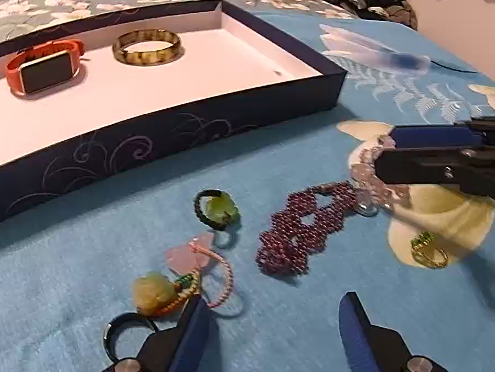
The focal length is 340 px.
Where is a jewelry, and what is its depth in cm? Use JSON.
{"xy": [286, 246], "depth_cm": 15.3}
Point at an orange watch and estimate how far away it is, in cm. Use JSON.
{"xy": [47, 65], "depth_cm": 18.8}
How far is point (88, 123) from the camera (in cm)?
18.4
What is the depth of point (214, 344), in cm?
11.9
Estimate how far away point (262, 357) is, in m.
0.119
